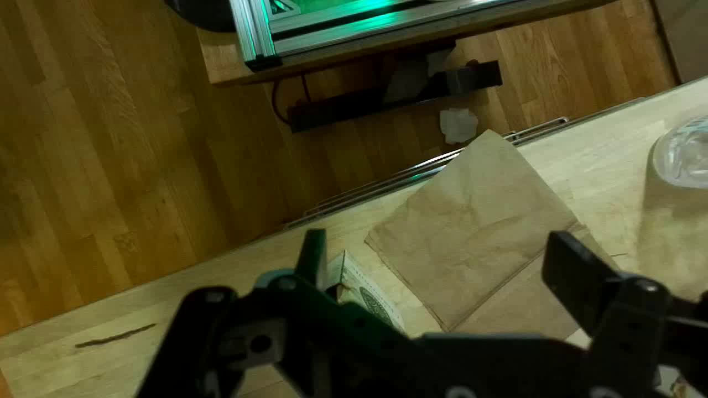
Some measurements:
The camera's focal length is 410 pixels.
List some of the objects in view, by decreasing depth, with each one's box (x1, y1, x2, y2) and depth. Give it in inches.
- white crumpled paper: [440, 108, 478, 144]; 49.6 in
- black metal bar: [288, 61, 503, 132]; 47.4 in
- aluminum frame: [230, 0, 522, 62]; 15.7 in
- brown paper bag: [366, 130, 597, 338]; 15.4 in
- clear glass cup: [653, 116, 708, 188]; 14.9 in

